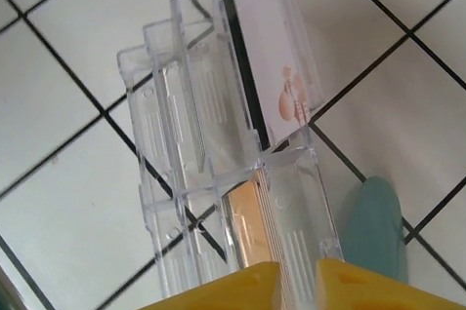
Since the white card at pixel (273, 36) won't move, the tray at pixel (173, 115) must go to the right in the image to meet it.
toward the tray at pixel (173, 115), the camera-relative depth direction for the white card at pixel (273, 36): farther
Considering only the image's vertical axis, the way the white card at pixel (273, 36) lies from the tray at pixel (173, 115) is up.
